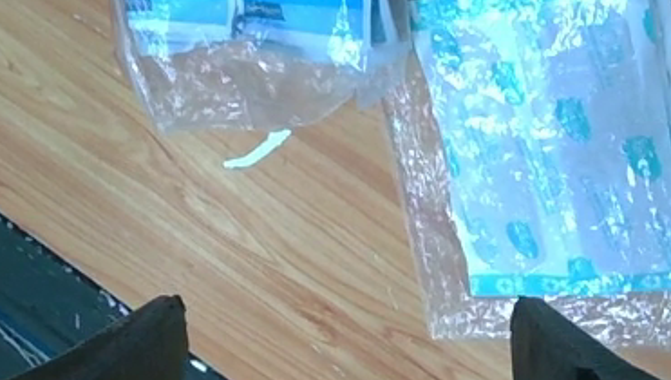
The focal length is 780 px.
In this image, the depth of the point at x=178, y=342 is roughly 14 centimeters.
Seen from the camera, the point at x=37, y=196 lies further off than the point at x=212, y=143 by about 7 centimeters.
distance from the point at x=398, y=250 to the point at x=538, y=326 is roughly 12 centimeters
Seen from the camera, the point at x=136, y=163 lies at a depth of 29 centimeters.
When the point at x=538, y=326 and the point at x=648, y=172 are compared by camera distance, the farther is the point at x=648, y=172.
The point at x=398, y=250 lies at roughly 25 centimeters from the camera.
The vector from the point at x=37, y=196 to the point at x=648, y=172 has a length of 25 centimeters.
